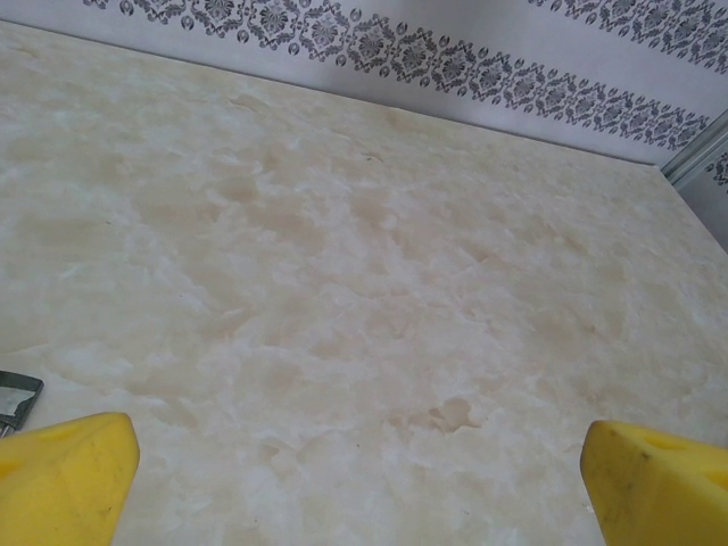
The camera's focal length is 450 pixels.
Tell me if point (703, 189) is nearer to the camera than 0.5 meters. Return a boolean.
False
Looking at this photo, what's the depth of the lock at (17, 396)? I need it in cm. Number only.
25.3
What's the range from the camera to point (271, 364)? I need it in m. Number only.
0.330
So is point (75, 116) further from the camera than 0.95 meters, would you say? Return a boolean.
False
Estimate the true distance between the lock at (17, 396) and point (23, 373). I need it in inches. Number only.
0.9
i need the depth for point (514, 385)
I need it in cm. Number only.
39.6
